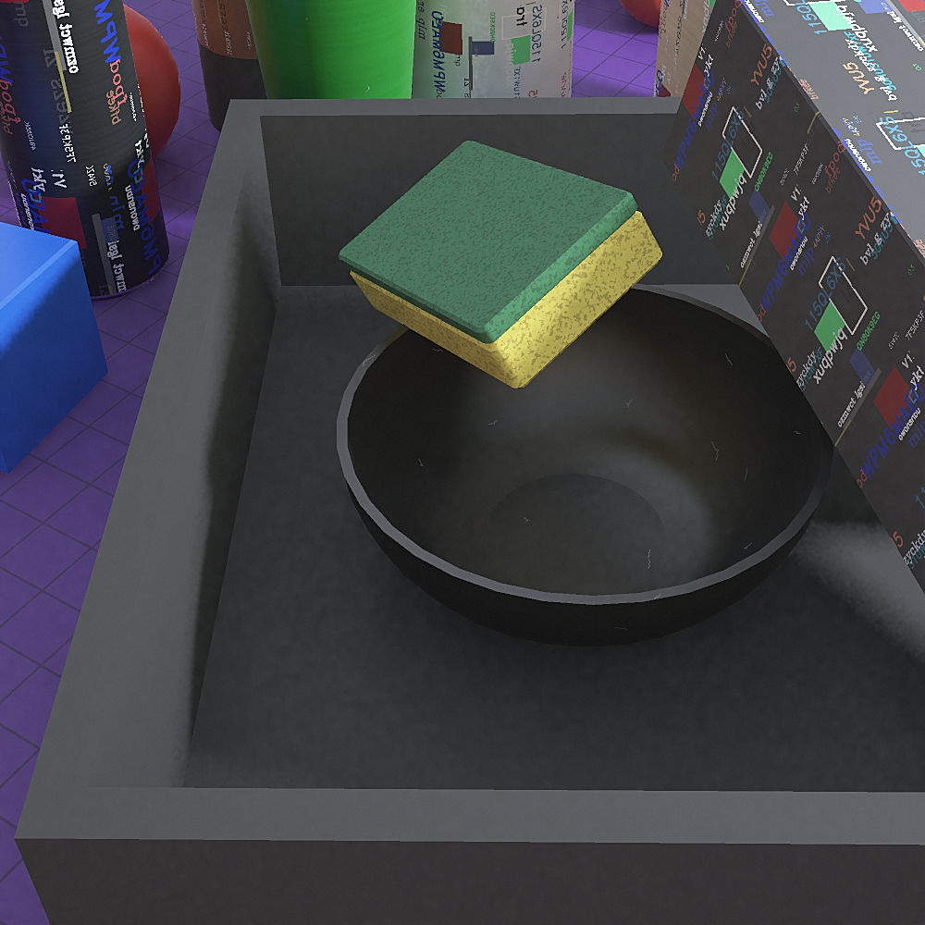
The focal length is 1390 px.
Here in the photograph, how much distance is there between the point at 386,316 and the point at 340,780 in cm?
20.4

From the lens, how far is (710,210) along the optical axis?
415 millimetres

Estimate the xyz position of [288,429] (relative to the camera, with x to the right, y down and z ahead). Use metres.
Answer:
(-0.059, -0.011, 0.471)

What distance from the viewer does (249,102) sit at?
0.492 meters

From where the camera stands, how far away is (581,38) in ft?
2.265

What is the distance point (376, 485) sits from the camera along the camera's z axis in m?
0.410

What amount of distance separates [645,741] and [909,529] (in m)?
0.089

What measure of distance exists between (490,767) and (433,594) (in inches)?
1.90

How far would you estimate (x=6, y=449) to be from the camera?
1.493 feet

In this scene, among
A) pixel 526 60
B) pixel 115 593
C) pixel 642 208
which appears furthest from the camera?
pixel 526 60

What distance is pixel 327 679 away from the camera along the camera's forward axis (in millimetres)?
391

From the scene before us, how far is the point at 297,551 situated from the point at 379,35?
7.90 inches

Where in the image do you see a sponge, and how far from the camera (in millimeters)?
(502, 258), 385 millimeters

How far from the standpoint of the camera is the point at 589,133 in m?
0.487

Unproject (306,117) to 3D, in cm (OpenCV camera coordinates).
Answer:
(-5.4, -12.0, 48.5)

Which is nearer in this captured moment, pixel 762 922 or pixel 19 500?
pixel 762 922

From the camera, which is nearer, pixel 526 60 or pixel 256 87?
pixel 526 60

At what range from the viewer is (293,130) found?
0.488 m
